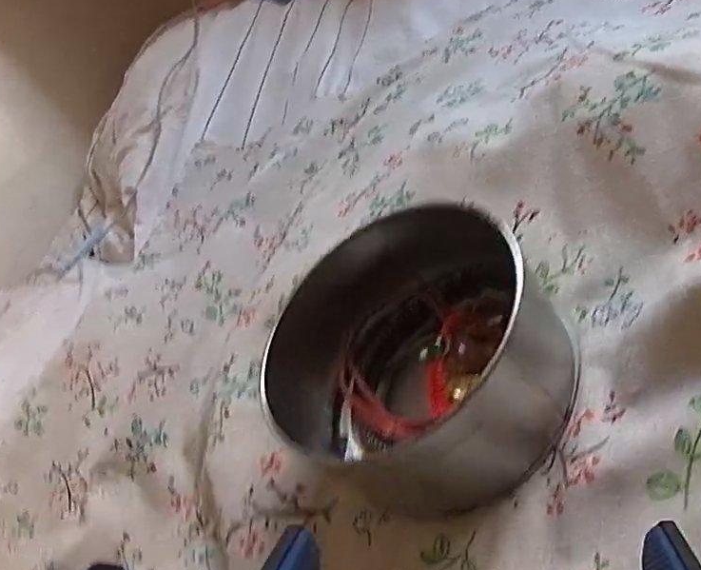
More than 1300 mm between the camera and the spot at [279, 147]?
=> Nope.
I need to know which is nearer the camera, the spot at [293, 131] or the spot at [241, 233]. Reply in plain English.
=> That's the spot at [241, 233].
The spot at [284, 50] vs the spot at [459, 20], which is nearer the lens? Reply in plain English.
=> Closer: the spot at [459, 20]
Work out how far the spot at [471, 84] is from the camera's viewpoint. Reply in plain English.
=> The camera is 357 mm from the spot at [471, 84].
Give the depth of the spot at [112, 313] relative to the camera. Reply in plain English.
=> 498 mm.
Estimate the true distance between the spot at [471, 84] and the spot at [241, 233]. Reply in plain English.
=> I'd say 204 mm.
